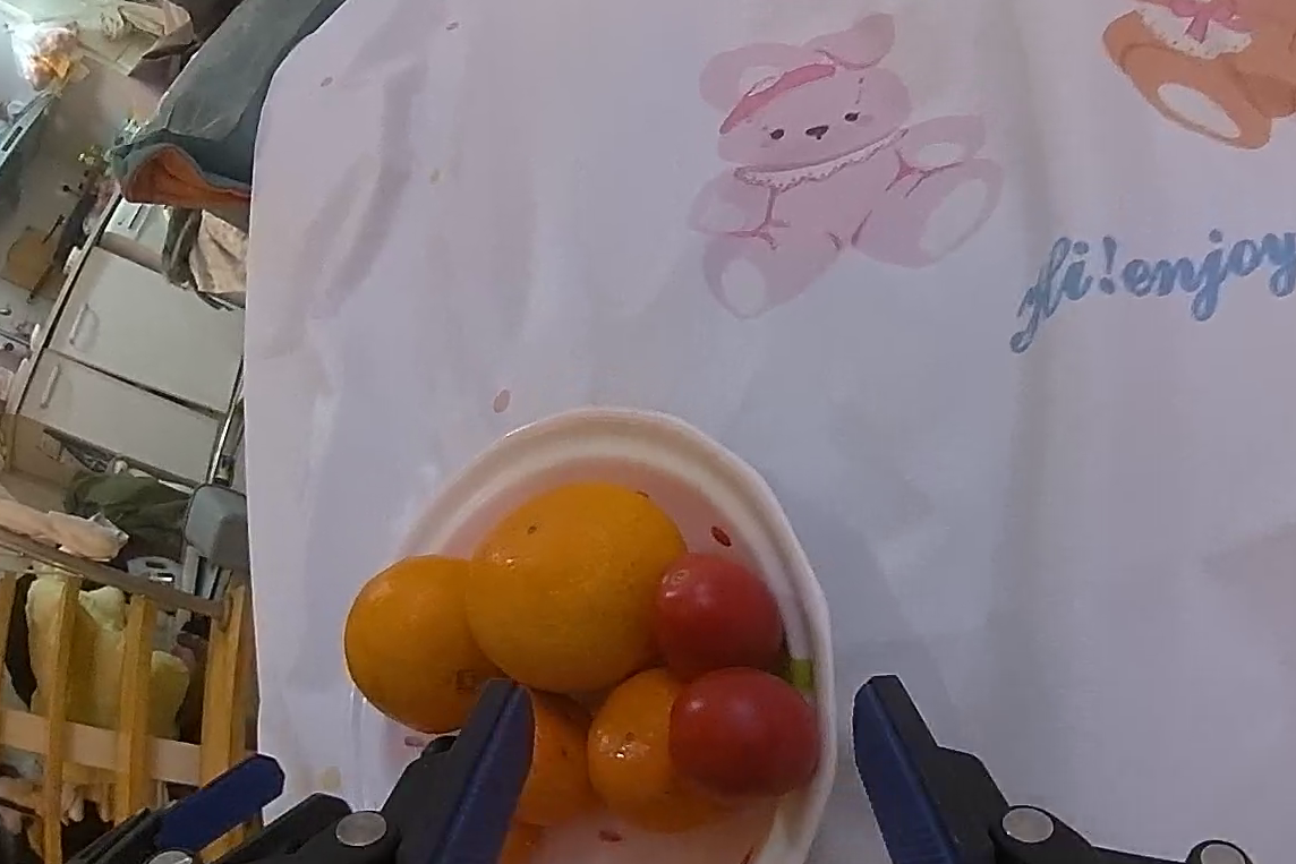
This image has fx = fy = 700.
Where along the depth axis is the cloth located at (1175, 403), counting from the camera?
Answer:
13.3 cm
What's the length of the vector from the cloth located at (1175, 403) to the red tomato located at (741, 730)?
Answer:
12.4 cm
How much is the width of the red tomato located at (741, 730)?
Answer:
3.3 cm
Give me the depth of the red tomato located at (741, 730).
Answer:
14.1 cm
